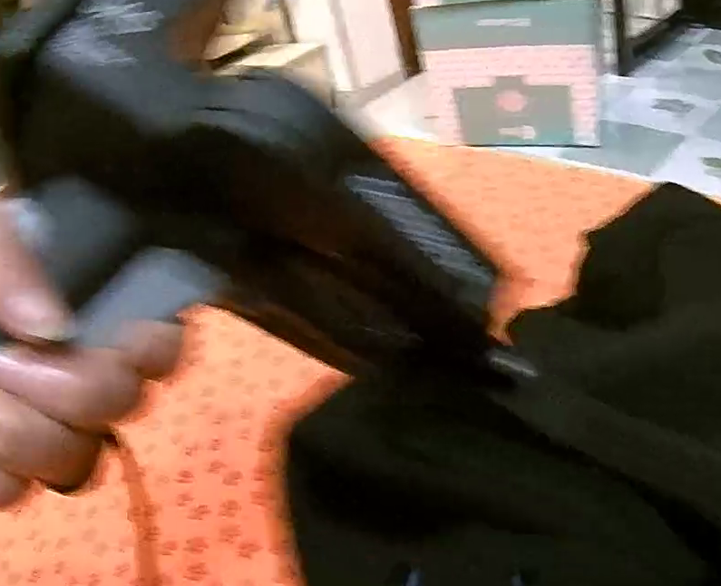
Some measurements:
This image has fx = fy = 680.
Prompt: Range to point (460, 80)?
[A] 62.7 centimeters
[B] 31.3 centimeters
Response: A

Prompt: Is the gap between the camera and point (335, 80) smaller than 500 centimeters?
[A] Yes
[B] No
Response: A

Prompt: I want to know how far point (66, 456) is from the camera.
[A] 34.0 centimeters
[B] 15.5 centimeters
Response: B

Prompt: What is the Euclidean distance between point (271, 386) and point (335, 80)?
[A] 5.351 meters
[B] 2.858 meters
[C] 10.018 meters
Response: B

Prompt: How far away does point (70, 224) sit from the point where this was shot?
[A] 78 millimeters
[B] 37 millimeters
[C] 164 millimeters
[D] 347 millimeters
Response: C

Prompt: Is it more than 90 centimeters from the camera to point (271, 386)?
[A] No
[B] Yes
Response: A

